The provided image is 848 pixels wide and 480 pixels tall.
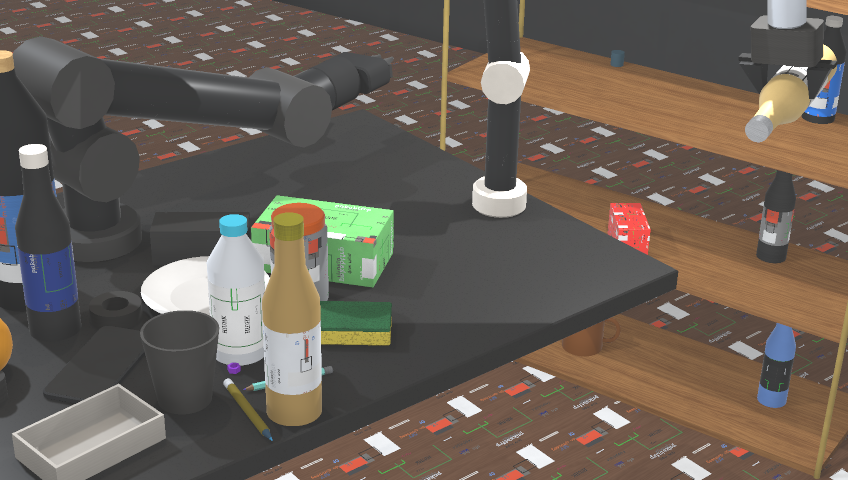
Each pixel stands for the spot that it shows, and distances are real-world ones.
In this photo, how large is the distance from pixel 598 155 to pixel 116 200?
2.40m

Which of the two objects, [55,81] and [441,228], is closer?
[55,81]

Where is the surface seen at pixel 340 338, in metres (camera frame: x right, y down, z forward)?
(-0.097, 0.115, 1.553)

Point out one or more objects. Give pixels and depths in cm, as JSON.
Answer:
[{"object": "sponge", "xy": [355, 323], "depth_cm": 155.4}, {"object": "bottle", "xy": [45, 253], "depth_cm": 150.0}]

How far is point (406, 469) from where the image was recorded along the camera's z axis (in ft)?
8.50

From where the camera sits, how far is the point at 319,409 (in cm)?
142.7

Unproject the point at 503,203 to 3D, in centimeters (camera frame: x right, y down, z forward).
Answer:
(11.0, -5.1, 184.6)

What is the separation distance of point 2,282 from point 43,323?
9.7cm

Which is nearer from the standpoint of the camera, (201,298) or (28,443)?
(28,443)

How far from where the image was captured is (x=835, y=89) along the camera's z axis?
2528 millimetres

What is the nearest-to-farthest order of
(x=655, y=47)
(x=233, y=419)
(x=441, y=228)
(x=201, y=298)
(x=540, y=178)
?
(x=233, y=419)
(x=201, y=298)
(x=441, y=228)
(x=540, y=178)
(x=655, y=47)

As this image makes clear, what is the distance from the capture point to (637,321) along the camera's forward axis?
3.08m

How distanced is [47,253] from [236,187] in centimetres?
46.5

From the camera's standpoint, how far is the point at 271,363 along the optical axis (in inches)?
54.57

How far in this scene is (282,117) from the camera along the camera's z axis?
1.85 m

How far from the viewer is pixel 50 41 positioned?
5.392 ft

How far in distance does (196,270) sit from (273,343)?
0.35 metres

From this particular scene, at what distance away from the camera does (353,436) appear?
8.803 ft
